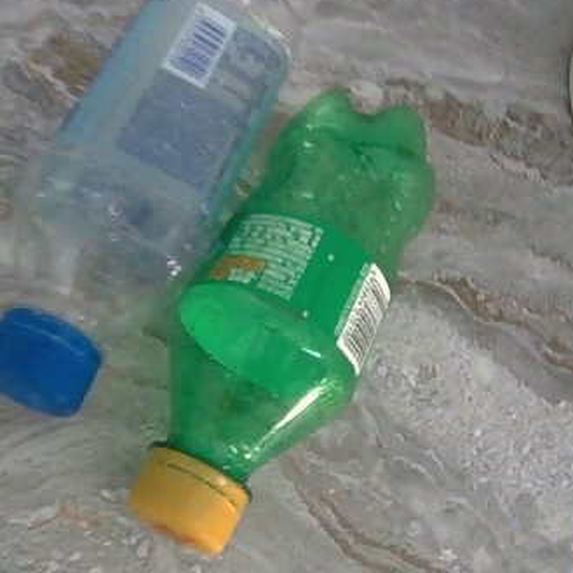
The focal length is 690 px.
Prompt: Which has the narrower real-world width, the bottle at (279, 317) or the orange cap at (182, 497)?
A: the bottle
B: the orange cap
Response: B: the orange cap

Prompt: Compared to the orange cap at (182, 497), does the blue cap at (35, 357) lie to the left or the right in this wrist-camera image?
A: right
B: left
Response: B: left

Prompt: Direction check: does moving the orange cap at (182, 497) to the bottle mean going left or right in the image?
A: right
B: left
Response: A: right

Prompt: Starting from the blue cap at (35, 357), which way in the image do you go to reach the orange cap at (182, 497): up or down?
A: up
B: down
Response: B: down

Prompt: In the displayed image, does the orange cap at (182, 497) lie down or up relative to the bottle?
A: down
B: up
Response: A: down

